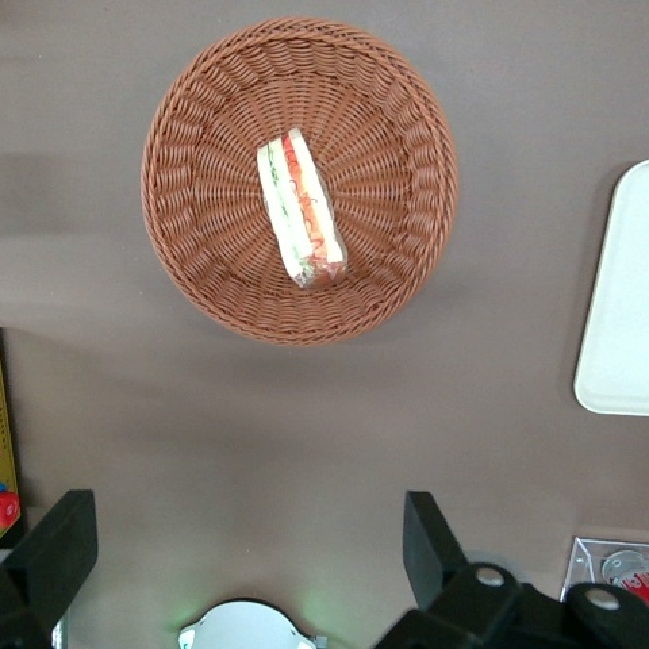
Input: What is the full left/right, up/down, forward/back move of the jaws toward the round reddish-brown woven wicker basket @ (321, 77) in cm? A rough figure will do.
Output: right 4 centimetres, up 23 centimetres, forward 37 centimetres
